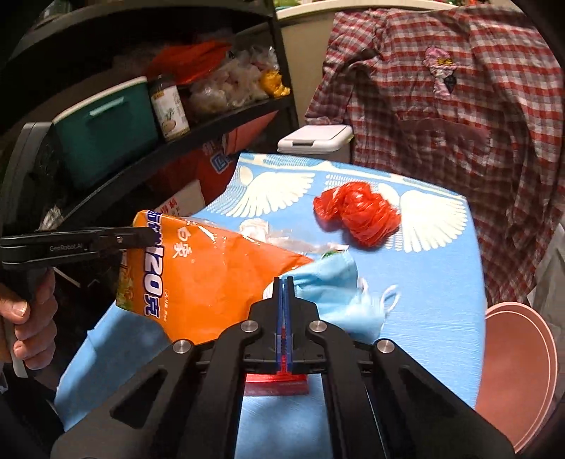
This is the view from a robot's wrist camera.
Prompt: Which is closer: the point at (175, 234), the point at (380, 373)? Answer in JSON.
Response: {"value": "point at (380, 373)"}

Prompt: Is the distance from the camera to the point at (187, 333) greater than the distance to the point at (260, 368)? Answer in JSON.
Response: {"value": true}

Prompt: Estimate how far from the lens the point at (350, 222) is. I need it in meters. Answer in JSON.
Response: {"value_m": 0.264}

Prompt: Work out how far the point at (164, 259) is from the camera's viewpoint. I need it in meters. Answer in JSON.
Response: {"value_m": 0.175}

Prompt: What depth does the camera see the point at (322, 201) at? I need it in meters. Answer in JSON.
Response: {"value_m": 0.320}

